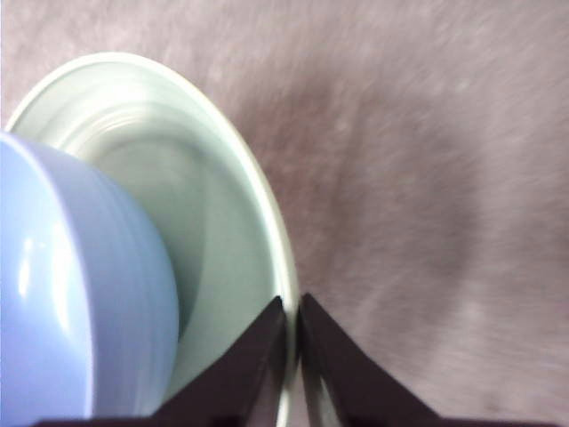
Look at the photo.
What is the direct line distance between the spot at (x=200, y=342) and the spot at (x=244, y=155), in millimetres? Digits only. 75
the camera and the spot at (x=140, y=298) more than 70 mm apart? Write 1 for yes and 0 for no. 1
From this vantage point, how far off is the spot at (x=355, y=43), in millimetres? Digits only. 262
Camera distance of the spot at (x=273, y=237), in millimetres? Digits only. 124
